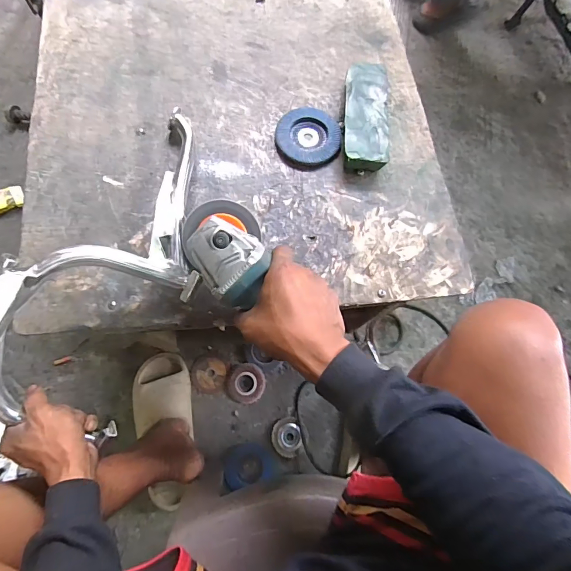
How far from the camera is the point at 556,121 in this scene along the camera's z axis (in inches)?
46.58

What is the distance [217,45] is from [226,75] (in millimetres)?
71

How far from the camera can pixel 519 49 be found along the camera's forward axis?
129.1 cm

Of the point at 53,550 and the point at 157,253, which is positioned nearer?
the point at 53,550

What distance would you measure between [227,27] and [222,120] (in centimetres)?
20.2

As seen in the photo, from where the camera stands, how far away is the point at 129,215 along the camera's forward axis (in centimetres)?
52.0

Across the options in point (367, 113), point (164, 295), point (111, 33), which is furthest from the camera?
point (111, 33)

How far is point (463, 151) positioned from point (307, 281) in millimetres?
963

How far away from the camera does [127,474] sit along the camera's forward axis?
0.603m

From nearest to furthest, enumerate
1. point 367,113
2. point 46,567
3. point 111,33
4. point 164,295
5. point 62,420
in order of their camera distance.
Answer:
point 46,567
point 62,420
point 164,295
point 367,113
point 111,33

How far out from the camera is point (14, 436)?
0.430 m

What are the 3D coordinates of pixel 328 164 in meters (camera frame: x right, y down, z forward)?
(0.062, -0.182, 0.556)

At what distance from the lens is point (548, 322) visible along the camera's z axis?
369 mm

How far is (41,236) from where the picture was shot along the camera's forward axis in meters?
0.516

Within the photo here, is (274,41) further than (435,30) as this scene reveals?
No

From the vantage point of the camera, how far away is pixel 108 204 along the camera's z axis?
1.722ft

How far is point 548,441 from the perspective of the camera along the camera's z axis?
0.340m

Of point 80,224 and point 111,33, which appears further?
point 111,33

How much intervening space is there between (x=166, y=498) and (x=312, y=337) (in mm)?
656

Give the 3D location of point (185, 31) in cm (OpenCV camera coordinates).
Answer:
(-17.2, -43.6, 61.7)

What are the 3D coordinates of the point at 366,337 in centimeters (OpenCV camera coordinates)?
(18.5, 11.4, 89.5)

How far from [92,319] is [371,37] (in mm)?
629

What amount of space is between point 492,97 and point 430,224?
3.060 ft
